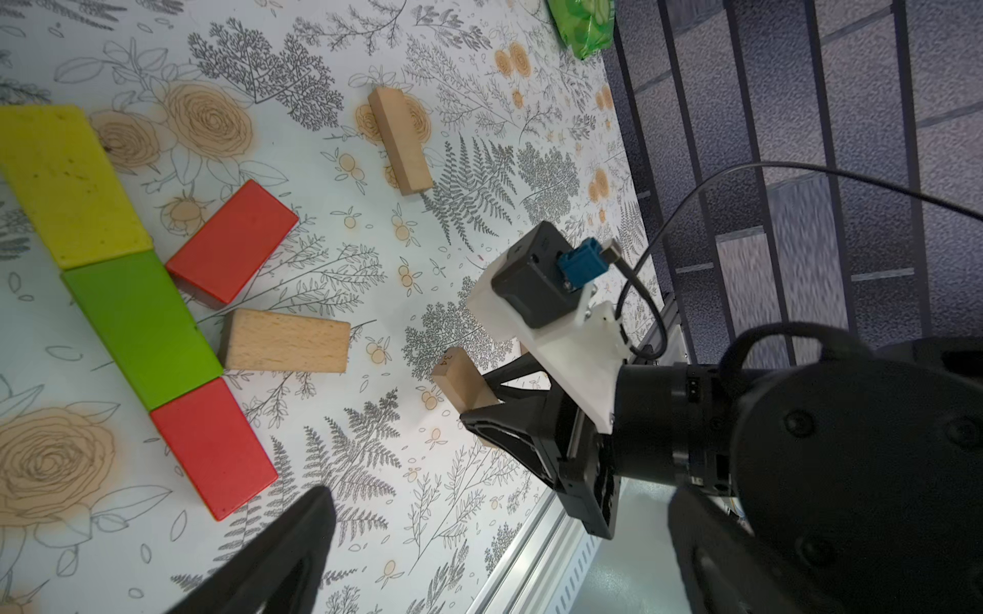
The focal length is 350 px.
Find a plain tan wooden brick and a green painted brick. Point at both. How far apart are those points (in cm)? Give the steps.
Plain tan wooden brick: pixel (268, 342), depth ~ 18.1 cm
Green painted brick: pixel (124, 292), depth ~ 14.6 cm
Difference across the image ~ 4.4 cm
Depth difference = 18.1 - 14.6 = 3.5 cm
Total distance = sqrt(difference across the image**2 + depth difference**2) = sqrt(4.4**2 + 3.5**2) = 5.6 cm
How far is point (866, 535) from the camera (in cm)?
8.0
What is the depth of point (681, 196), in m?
0.695
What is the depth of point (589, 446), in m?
0.168
